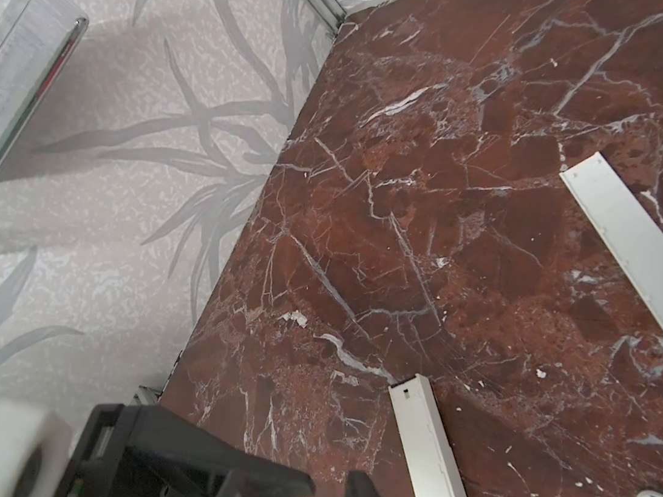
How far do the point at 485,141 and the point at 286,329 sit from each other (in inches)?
11.53

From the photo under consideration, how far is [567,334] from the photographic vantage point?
1.003 feet

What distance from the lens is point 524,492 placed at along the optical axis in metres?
0.281

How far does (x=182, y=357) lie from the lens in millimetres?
634

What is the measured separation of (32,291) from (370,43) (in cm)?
61.4

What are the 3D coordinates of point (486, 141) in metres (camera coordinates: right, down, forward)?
(0.149, -0.098, 0.421)

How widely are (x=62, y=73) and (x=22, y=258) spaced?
0.826 feet

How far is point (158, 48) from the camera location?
0.614m

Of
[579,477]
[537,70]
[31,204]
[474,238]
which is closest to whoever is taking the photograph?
[579,477]

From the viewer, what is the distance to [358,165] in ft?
1.760

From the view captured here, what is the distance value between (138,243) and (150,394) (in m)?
0.252

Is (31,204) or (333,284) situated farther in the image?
(31,204)

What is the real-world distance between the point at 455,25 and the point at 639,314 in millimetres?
381

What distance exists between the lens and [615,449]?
263 millimetres

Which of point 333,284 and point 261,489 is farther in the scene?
point 333,284

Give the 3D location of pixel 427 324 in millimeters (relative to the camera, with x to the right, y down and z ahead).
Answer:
(84, 65, 378)

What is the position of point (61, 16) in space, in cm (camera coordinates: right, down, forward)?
(-31.0, -24.8, 44.3)

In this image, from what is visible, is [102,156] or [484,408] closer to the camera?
[484,408]

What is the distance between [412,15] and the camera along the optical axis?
594 mm

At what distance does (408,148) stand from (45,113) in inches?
19.40

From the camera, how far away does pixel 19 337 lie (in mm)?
563

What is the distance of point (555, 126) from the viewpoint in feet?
1.242

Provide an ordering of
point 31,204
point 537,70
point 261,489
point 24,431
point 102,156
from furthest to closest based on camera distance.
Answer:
point 102,156, point 31,204, point 537,70, point 261,489, point 24,431
